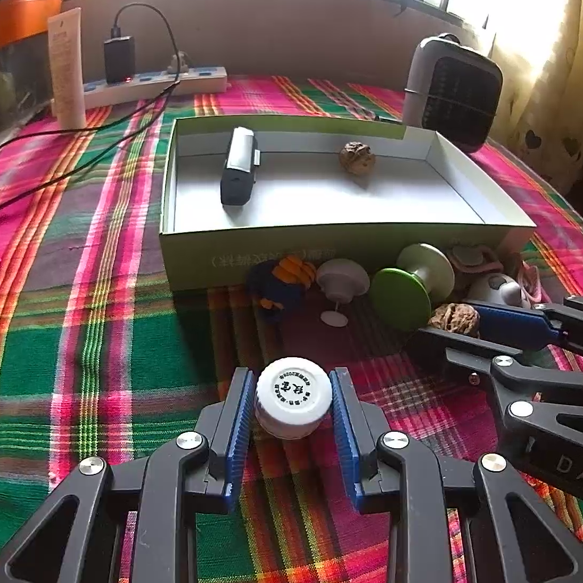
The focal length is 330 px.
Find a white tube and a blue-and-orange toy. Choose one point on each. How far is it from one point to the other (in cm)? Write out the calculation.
White tube: at (61, 65), depth ~ 21.2 cm
Blue-and-orange toy: at (280, 284), depth ~ 14.1 cm
Offset in the image plane ~ 32.7 cm
Depth offset = 21.2 - 14.1 = 7.1 cm
Straight-line distance = sqrt(offset in the image plane**2 + depth offset**2) = sqrt(32.7**2 + 7.1**2) = 33.5 cm
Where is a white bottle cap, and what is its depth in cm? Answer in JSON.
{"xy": [292, 389], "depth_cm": 10.8}
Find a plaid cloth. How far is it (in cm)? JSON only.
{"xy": [40, 344], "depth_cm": 12.2}
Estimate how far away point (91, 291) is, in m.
0.146
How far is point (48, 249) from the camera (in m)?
0.161
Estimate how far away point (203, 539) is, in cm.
8.7
